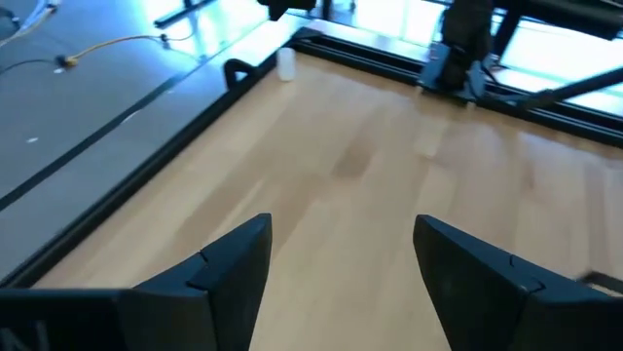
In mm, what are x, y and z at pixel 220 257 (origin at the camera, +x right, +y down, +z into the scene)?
(-22, 18, 72)

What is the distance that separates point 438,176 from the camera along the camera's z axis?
51.4cm

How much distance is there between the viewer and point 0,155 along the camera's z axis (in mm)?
1641

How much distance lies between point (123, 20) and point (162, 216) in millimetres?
2940

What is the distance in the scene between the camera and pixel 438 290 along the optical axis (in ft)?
0.292

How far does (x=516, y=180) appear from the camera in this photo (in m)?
0.512

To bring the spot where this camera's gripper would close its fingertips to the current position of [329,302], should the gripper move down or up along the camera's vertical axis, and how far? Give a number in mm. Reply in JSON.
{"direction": "down", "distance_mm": 132}

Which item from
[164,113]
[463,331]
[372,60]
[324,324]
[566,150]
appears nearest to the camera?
[463,331]

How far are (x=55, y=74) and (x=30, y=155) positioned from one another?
799 mm

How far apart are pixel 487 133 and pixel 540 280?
601 mm

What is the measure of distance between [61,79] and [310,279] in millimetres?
2520

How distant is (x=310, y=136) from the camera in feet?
1.862

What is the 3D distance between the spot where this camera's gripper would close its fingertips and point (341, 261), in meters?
0.320

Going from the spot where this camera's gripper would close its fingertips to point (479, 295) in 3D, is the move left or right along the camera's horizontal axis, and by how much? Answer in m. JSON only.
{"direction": "right", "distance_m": 0.027}

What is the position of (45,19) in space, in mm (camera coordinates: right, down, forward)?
(-2247, -1328, 2609)

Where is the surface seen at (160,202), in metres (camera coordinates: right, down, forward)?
(-0.229, 0.036, 0.467)

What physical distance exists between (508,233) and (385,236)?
0.586 feet

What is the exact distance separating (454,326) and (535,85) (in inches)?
29.22

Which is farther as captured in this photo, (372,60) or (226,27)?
(226,27)

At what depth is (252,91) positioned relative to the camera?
647 millimetres

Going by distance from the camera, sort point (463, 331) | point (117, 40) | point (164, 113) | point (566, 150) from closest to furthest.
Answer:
point (463, 331) < point (566, 150) < point (164, 113) < point (117, 40)

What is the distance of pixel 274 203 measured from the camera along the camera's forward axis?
471 mm

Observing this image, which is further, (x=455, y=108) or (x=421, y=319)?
(x=455, y=108)

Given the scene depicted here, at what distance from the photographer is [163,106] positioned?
1.941 m

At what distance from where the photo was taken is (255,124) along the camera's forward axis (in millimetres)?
583

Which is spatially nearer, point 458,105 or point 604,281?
point 604,281

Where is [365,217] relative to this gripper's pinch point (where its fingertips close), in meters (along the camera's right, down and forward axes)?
(0.065, 0.039, 0.351)
